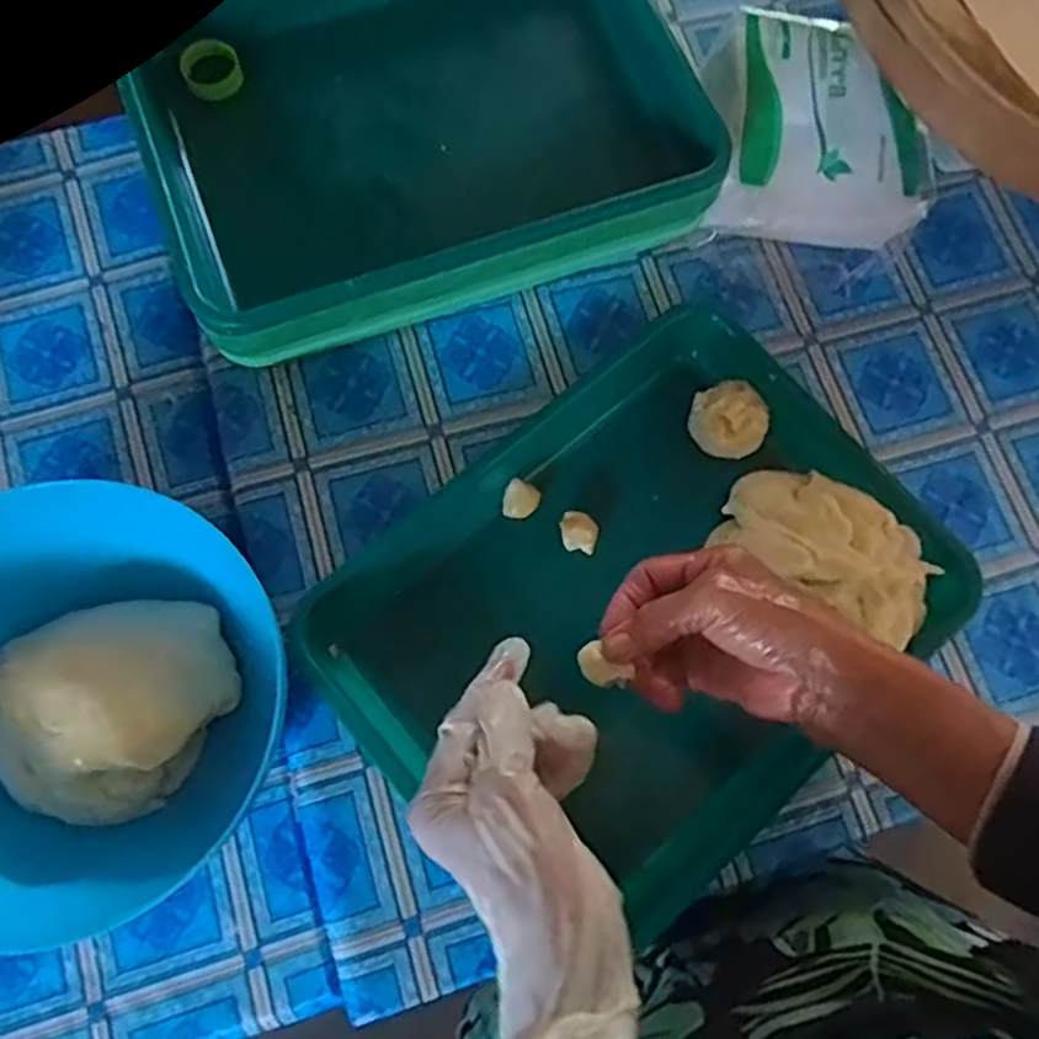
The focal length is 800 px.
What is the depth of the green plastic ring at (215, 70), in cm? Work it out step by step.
Opposite edges: (179, 71), (243, 71)
True span ≈ 4.5 cm
Span in pixels = 243 - 179 = 64 px
Depth = focal length × true span / span in pixels = 800 × 4.5 / 64 = 56.2 cm
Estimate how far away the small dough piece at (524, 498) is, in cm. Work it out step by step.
Opposite edges: (518, 477), (518, 520)
True span ≈ 2.9 cm
Span in pixels = 520 - 477 = 43 px
Depth = focal length × true span / span in pixels = 800 × 2.9 / 43 = 54.0 cm
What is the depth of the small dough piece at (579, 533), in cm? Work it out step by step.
Opposite edges: (579, 511), (579, 552)
True span ≈ 2.8 cm
Span in pixels = 552 - 511 = 41 px
Depth = focal length × true span / span in pixels = 800 × 2.8 / 41 = 54.6 cm
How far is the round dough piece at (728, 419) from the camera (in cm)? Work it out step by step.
Opposite edges: (687, 420), (770, 419)
True span ≈ 5.6 cm
Span in pixels = √((770 - 687)² + (420 - 419)²) = 83 px
Depth = focal length × true span / span in pixels = 800 × 5.6 / 83 = 54.0 cm
